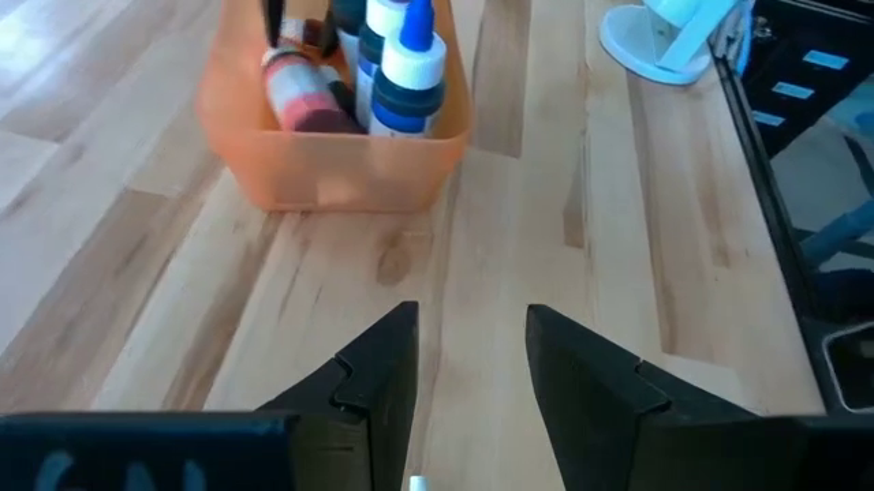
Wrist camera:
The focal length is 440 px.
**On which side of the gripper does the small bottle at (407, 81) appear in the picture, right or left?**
left

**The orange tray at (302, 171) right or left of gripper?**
left

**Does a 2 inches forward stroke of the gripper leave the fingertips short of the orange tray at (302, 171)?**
yes

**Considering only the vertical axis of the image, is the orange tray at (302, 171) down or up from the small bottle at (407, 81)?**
down

